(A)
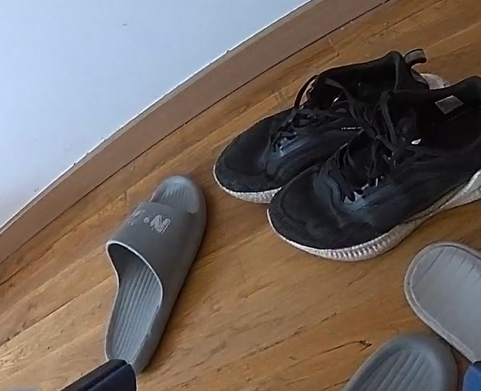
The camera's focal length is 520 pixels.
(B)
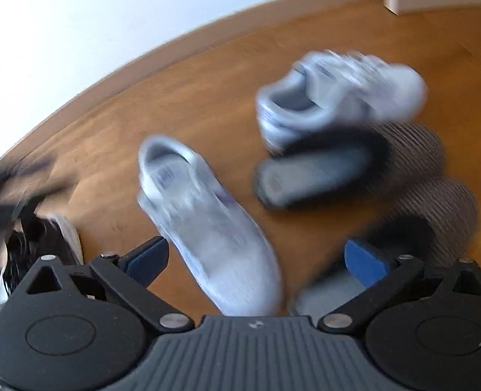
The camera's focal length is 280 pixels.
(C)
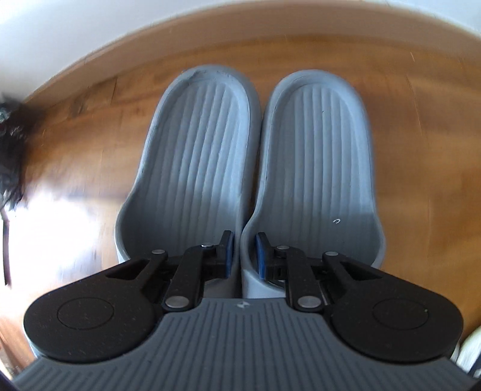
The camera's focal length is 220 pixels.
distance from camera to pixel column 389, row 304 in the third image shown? ~5.3 centimeters.
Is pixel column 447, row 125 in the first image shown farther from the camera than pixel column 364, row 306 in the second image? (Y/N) Y.
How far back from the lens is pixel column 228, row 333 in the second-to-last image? ~5.7 centimeters.
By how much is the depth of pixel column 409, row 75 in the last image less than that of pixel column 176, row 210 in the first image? 49.0 centimeters.
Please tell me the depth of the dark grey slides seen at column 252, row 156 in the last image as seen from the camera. ~12.5 centimeters.
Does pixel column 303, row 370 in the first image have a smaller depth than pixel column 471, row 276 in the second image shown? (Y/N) N.
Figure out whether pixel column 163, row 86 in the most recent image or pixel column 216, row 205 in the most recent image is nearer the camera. Pixel column 216, row 205 in the most recent image.
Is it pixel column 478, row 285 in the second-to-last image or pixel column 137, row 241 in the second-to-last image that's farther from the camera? Pixel column 137, row 241 in the second-to-last image.
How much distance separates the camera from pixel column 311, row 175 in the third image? ~11.9 centimeters.
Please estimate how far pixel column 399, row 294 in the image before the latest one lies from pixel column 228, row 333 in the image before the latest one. ~5.0 centimeters.
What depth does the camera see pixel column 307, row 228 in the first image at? ~45.7 centimeters.
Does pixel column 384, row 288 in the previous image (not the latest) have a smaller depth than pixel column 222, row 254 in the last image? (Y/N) Y.
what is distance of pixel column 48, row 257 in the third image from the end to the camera ~83.2 centimeters.
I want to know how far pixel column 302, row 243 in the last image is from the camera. ~11.8 centimeters.
